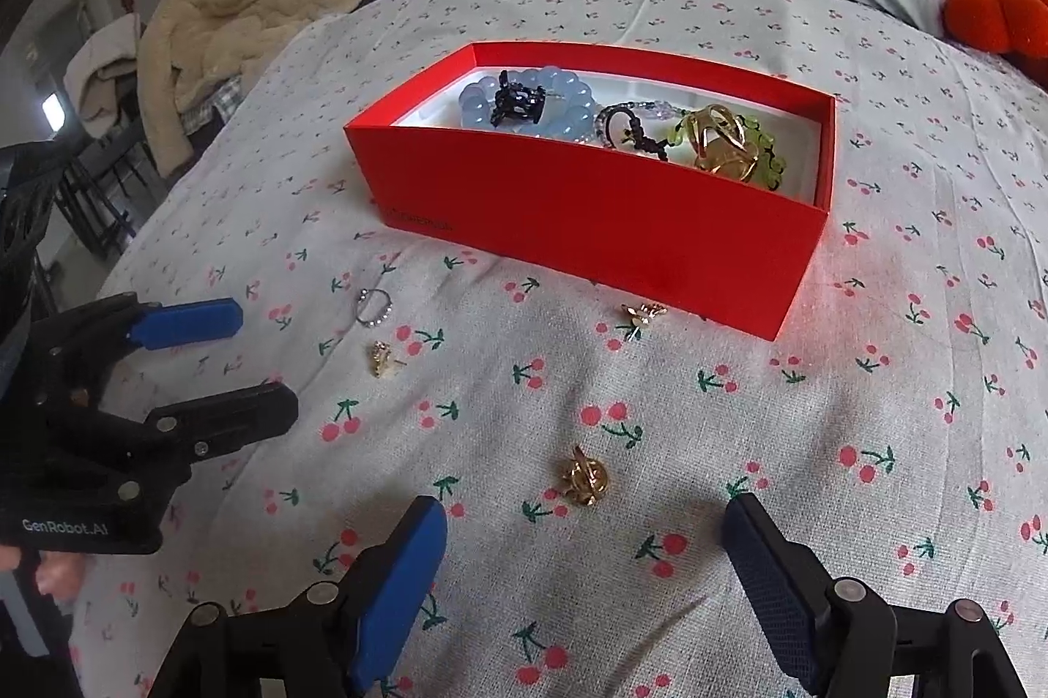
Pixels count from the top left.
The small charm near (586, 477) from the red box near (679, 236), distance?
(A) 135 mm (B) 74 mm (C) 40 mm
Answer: (B)
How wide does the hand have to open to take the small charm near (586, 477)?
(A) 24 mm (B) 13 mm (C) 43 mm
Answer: (B)
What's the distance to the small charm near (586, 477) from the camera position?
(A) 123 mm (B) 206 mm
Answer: (A)
